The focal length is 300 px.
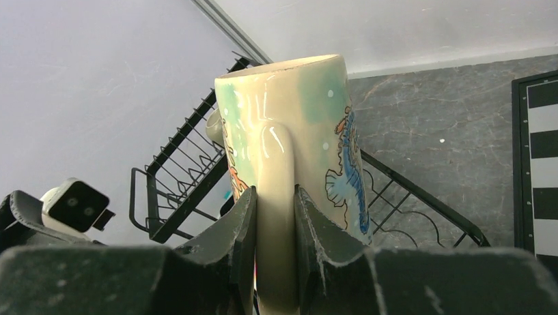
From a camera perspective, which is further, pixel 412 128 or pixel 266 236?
pixel 412 128

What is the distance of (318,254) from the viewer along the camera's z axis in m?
0.07

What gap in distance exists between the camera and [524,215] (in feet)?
1.00

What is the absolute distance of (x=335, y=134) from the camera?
0.519 feet

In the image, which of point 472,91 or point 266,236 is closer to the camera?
point 266,236

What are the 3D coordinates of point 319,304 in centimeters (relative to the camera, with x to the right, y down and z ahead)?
(1.0, 3.5, 6.9)

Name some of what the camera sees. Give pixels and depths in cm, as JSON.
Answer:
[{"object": "rack", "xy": [175, 183], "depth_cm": 73.6}, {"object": "mug", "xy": [312, 112], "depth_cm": 14.7}]

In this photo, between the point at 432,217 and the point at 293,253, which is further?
the point at 432,217

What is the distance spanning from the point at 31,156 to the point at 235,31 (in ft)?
1.77

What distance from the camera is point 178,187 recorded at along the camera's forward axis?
737 millimetres

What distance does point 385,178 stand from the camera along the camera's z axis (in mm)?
459

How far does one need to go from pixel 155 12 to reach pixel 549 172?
764 mm

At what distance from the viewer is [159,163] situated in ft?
1.76

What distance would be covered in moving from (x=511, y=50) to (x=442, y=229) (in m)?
0.31

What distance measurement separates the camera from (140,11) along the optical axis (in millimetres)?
661

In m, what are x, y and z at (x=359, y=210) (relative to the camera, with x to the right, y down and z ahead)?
(0.051, 0.034, 0.186)

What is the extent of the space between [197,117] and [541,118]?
0.49m

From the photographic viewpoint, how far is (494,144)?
396mm
